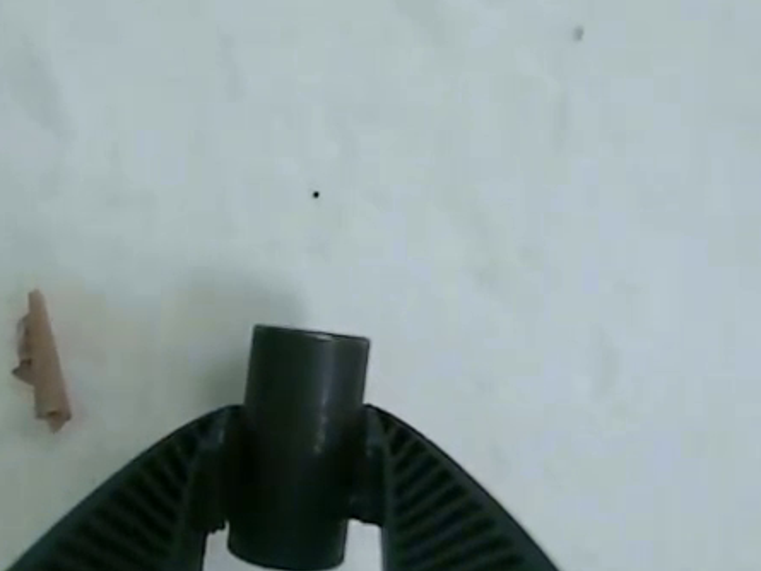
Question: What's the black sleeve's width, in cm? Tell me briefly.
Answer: The width of the black sleeve is 1.8 cm.

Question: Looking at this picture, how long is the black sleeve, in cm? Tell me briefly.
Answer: Taking its longest dimension, the black sleeve measures about 3.6 cm.

